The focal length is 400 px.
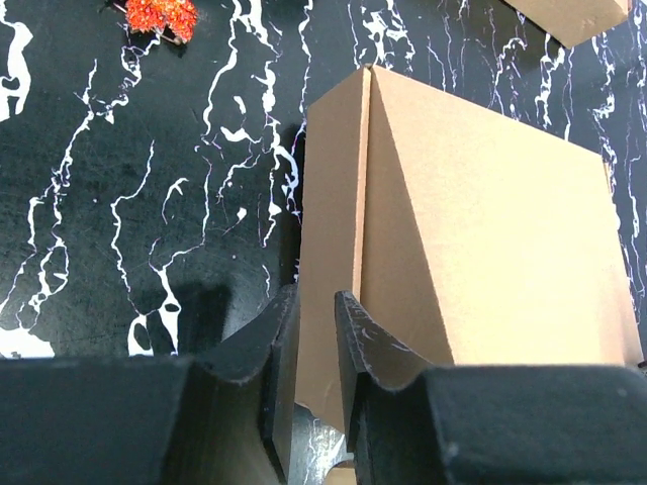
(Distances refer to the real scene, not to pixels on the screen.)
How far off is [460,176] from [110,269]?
0.665 ft

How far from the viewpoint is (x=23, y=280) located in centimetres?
17.7

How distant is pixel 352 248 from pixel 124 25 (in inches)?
6.80

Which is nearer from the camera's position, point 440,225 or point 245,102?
point 440,225

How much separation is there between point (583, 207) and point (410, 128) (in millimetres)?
186

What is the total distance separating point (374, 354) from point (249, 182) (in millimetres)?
173

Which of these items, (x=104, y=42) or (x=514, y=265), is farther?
(x=514, y=265)

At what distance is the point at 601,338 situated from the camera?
0.285 m

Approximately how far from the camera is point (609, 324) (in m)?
0.295

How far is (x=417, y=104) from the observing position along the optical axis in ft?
0.768

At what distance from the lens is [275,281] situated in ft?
0.777

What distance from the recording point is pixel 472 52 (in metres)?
0.359

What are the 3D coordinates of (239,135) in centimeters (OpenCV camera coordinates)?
(-5.2, -6.6, 23.7)

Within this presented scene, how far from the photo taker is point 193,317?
0.211 meters

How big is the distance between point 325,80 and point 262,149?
7.4cm

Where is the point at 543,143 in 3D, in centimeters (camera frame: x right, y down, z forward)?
(17.0, -7.9, 30.4)

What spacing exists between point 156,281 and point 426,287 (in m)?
0.140

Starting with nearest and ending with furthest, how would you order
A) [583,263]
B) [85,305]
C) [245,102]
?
[85,305] < [245,102] < [583,263]

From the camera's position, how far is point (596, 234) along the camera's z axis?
319 millimetres

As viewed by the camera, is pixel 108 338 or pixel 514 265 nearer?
pixel 108 338

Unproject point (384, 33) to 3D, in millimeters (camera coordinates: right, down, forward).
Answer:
(47, -167, 307)

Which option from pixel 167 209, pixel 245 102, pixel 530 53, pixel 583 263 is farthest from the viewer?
pixel 530 53

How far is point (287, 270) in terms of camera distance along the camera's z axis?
0.794ft
